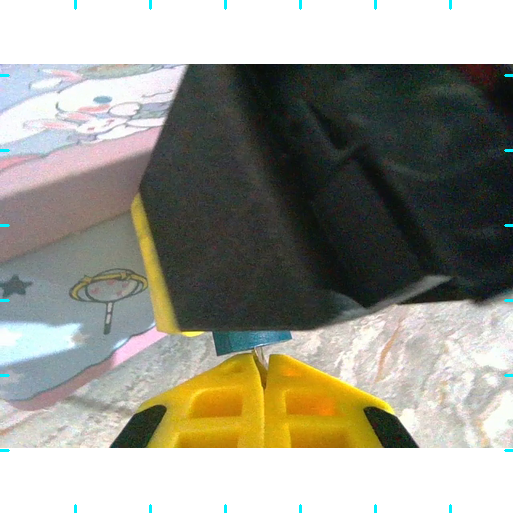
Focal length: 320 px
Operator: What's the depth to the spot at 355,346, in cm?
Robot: 15.9
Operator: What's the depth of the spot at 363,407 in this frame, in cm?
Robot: 6.3
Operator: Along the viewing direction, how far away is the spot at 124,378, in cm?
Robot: 13.6
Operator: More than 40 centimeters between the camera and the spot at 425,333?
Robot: Nope.
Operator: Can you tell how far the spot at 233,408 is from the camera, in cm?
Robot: 7.3
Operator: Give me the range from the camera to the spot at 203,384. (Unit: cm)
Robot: 7.3
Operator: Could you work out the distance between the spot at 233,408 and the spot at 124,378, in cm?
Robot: 8.4
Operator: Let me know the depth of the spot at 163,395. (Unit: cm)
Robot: 6.9
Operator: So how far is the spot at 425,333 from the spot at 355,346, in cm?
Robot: 4.3
